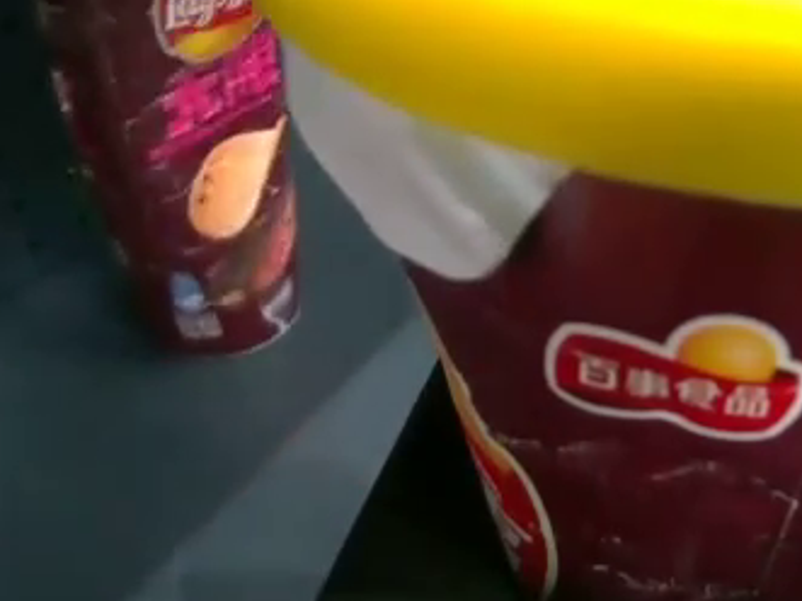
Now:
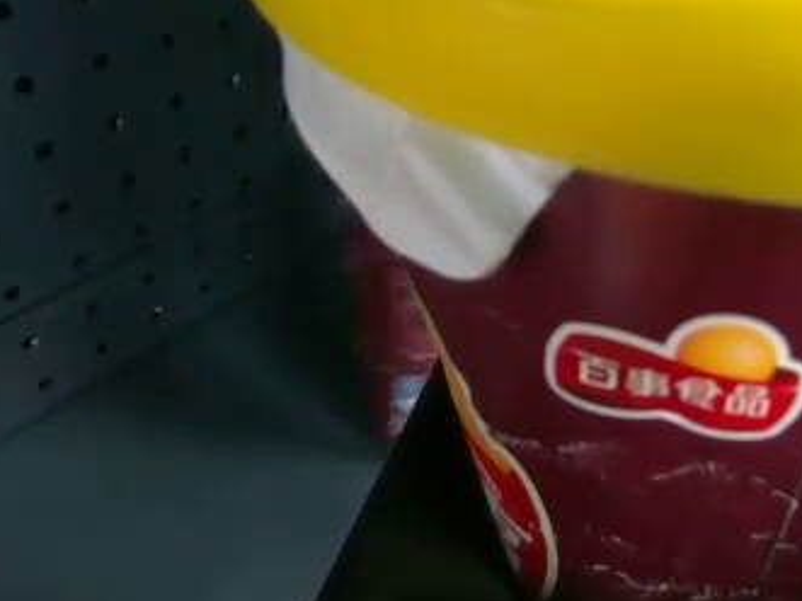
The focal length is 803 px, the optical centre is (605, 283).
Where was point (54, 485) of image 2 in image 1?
out of view
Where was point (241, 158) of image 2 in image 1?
[45, 105]
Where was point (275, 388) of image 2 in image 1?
[115, 336]
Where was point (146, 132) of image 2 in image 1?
out of view
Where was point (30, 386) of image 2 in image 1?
out of view
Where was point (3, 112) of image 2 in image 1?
out of view
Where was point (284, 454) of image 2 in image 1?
[124, 396]
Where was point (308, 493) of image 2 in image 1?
[148, 429]
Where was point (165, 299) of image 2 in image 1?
out of view
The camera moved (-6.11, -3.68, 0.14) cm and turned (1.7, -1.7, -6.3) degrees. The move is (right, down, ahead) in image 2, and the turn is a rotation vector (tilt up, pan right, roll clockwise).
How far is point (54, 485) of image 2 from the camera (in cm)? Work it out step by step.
Same point in image 1: out of view, so can't triangulate
Estimated depth ≈ 30.0 cm
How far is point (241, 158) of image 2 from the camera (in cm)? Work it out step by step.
Same point in image 1: (45, 105)
Lens distortion: too large to triangulate
Estimated depth ≈ 34.3 cm
